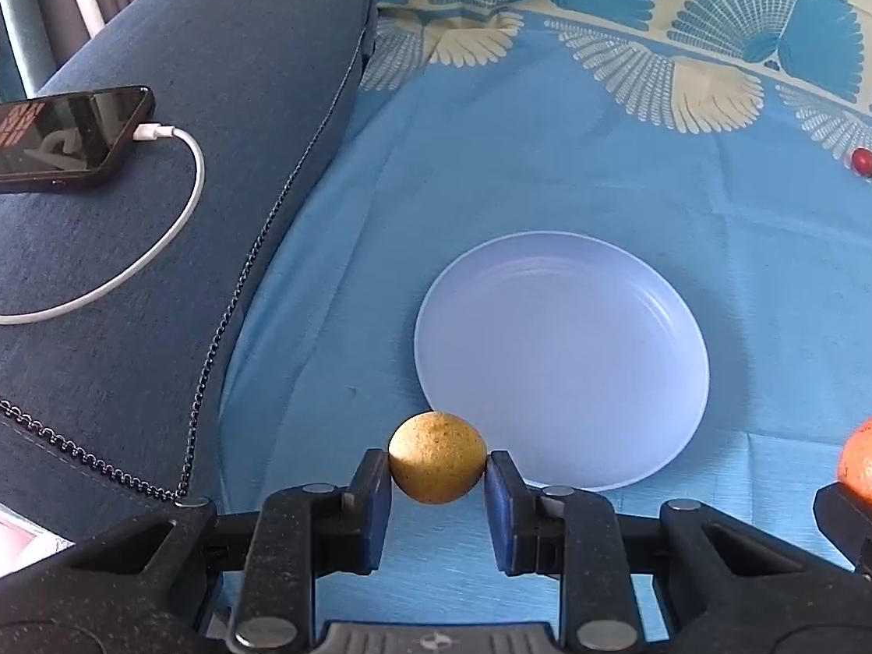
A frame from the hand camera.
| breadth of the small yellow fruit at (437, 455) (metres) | 0.022 |
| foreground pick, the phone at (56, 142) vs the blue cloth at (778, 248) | phone |
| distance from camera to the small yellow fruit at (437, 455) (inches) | 5.2 |
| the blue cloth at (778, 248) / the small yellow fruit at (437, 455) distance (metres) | 0.462 |
